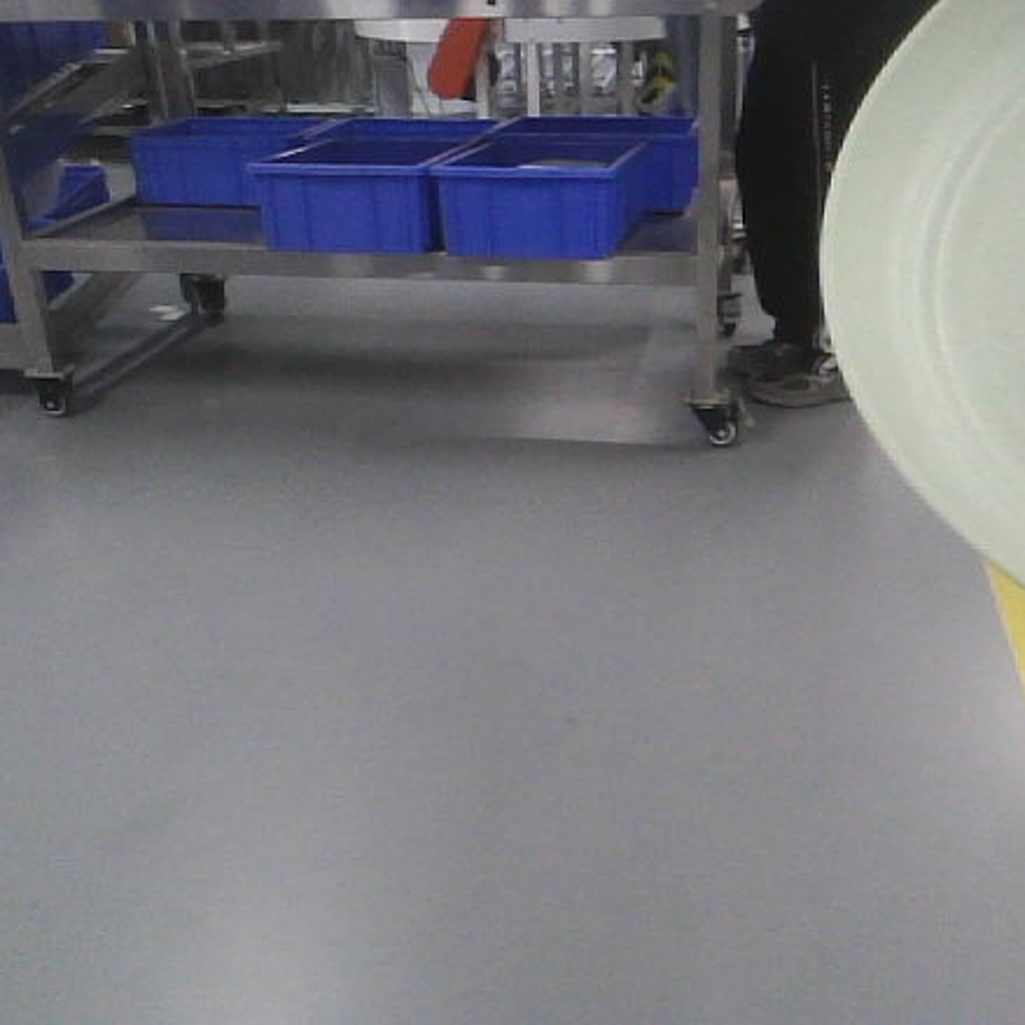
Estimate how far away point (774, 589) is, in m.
1.85
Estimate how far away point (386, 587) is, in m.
1.88
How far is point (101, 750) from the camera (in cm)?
152.3
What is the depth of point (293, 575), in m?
1.92
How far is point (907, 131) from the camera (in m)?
0.29
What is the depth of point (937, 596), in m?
1.77
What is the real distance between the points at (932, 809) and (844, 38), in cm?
141.4
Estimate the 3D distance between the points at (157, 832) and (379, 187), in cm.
126.5
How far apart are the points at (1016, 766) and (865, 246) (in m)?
1.31
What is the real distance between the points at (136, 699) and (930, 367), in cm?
158.1
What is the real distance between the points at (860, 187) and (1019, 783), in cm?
130.2
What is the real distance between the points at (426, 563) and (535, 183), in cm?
75.0
